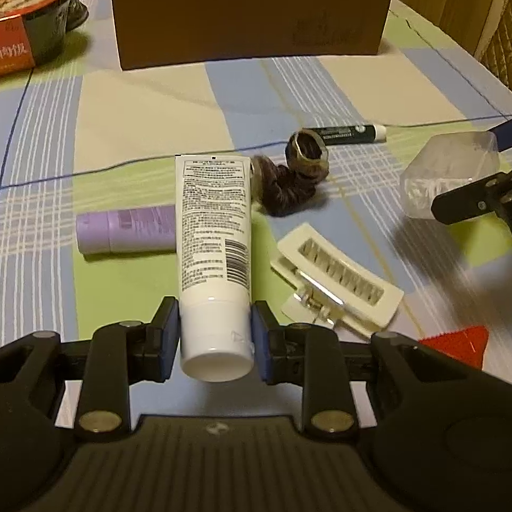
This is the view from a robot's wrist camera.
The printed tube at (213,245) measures 1.1 inches across.
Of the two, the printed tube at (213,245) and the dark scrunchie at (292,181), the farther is the dark scrunchie.
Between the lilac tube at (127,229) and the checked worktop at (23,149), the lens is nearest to the lilac tube.
